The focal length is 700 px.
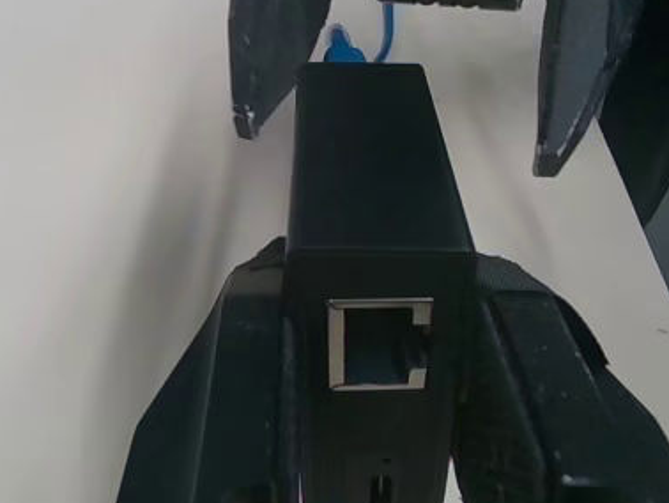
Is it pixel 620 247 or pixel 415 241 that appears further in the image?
pixel 620 247

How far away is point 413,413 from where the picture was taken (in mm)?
84

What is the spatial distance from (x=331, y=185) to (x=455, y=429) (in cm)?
3.3

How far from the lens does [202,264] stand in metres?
0.234

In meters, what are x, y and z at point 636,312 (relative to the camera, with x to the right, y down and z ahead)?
(0.107, 0.021, 0.254)

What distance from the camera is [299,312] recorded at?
0.258ft

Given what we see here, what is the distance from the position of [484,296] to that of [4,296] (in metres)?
0.174

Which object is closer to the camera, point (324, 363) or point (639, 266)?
point (324, 363)

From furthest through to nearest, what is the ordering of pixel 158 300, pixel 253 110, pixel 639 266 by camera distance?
pixel 639 266 > pixel 158 300 > pixel 253 110

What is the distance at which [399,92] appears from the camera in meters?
0.109

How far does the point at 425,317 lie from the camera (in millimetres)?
79

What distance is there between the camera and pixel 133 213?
0.244 m

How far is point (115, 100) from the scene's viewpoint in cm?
29.1

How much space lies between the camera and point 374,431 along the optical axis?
0.280 ft

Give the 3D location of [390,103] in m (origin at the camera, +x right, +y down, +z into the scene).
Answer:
(0.008, -0.023, 0.107)

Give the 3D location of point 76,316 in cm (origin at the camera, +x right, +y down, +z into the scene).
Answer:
(-7.8, 1.9, 20.9)

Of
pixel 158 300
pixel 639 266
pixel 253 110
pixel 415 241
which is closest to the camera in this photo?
pixel 415 241

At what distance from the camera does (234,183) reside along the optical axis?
0.266m

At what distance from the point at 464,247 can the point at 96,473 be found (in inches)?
5.42

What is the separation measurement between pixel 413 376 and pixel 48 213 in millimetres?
190

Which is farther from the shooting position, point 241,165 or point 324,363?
point 241,165

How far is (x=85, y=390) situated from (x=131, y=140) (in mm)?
116
